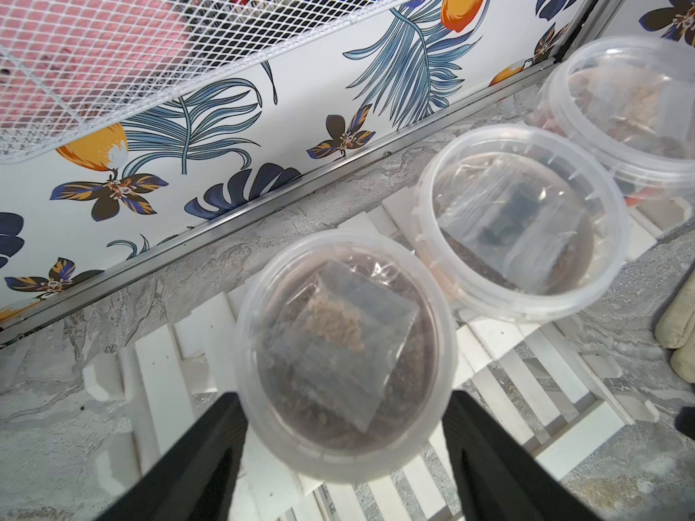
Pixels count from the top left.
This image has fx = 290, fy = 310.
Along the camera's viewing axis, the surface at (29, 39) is 13.6 cm out.
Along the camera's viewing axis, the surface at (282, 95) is 38.5 cm out.
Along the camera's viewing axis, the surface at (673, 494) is 34.6 cm out.
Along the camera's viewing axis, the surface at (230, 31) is 17.4 cm out.
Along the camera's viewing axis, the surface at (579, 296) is 8.9 cm out.
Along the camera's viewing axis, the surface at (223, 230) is 50.0 cm out.
